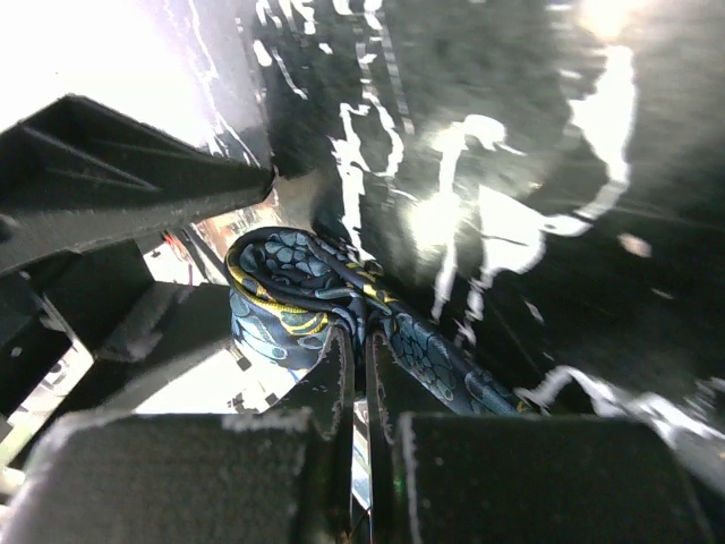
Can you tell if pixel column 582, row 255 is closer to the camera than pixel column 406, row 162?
Yes

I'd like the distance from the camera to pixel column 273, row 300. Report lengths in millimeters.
In camera coordinates, pixel column 273, row 300 has a depth of 142 mm.

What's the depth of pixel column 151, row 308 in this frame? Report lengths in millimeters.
The image puts pixel column 151, row 308 at a depth of 205 mm.

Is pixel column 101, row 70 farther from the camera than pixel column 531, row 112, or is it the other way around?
For pixel column 101, row 70 versus pixel column 531, row 112, the deeper object is pixel column 101, row 70.

